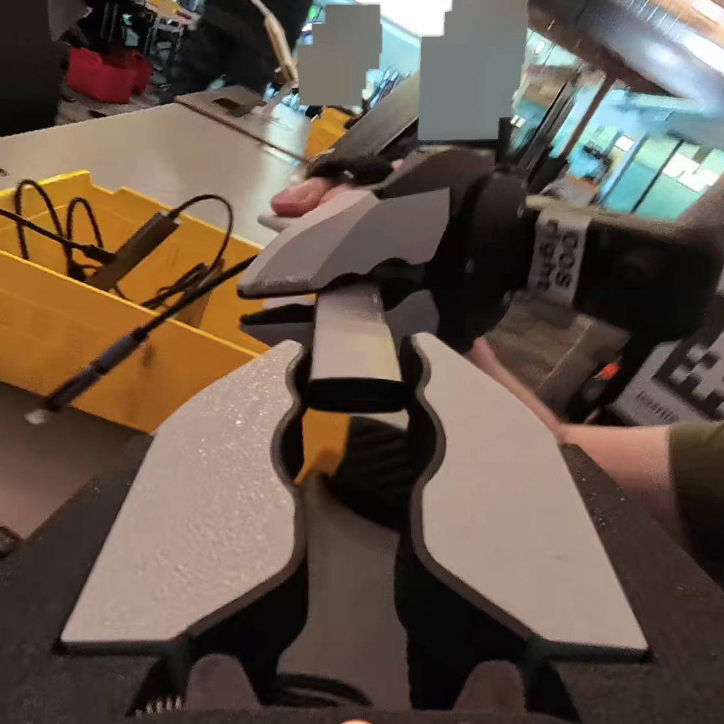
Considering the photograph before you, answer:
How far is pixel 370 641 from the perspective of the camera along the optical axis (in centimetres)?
32.4

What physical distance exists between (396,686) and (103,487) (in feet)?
0.946

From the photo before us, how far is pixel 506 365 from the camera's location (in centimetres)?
315.8

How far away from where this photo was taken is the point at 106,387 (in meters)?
0.372

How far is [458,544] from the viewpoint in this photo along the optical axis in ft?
0.243

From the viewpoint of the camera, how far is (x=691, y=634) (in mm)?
63

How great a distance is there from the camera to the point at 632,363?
0.823m

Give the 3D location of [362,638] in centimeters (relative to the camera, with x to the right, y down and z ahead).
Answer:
(0.1, 17.1, 32.5)

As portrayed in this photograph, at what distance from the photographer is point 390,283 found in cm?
21.6

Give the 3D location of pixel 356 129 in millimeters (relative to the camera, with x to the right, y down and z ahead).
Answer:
(-7, -425, 1005)

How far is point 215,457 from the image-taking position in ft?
0.291

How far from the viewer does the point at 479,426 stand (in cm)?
9.7

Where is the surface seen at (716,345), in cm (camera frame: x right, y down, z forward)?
(48.4, -1.9, 73.1)
